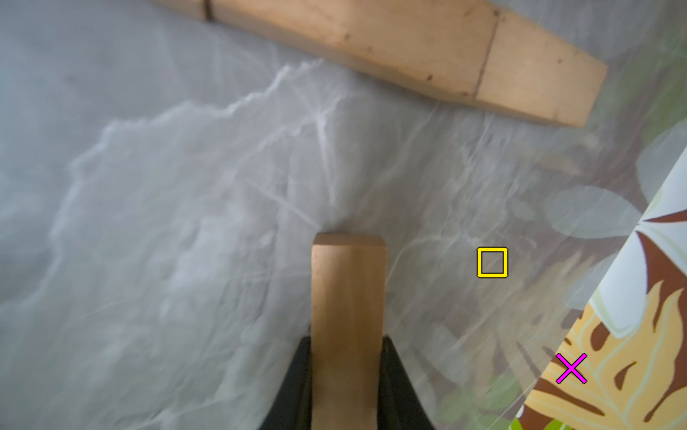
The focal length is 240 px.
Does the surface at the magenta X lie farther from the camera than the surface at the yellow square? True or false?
True
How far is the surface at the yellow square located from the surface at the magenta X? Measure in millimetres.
288 mm
